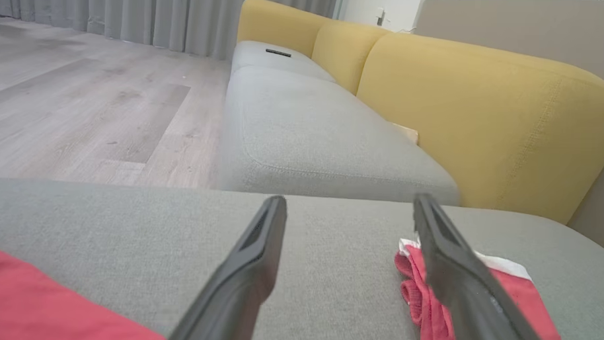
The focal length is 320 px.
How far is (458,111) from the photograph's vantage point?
88.8 centimetres

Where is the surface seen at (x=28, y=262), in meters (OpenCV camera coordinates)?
(-0.217, 0.074, 0.277)

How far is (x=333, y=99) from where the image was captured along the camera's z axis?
1.185m

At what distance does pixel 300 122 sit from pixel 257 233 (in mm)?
753

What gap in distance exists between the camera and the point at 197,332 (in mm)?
63

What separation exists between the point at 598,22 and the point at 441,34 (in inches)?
31.92

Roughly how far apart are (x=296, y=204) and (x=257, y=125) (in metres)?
0.391

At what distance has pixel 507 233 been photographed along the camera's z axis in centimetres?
48.3

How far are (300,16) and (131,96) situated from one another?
4.953 feet

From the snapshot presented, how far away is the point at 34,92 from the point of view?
162.9 centimetres

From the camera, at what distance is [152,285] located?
27.3 centimetres

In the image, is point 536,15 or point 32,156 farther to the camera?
point 32,156

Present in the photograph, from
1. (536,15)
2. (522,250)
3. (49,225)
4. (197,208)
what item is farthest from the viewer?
(536,15)

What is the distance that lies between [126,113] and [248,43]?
1091mm

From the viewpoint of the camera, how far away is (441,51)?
1.055 metres

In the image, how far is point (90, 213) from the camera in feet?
1.165

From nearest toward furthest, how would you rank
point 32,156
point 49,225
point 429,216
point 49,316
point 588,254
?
point 429,216
point 49,316
point 49,225
point 588,254
point 32,156

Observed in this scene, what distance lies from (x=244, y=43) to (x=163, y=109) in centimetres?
91.6

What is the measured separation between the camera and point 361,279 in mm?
315

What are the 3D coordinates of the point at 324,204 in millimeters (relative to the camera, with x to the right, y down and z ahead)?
(33, 50, 466)

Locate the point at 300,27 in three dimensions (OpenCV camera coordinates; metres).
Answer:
(-0.009, -1.181, 2.719)

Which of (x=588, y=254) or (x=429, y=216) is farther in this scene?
(x=588, y=254)

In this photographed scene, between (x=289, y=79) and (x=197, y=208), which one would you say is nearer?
(x=197, y=208)
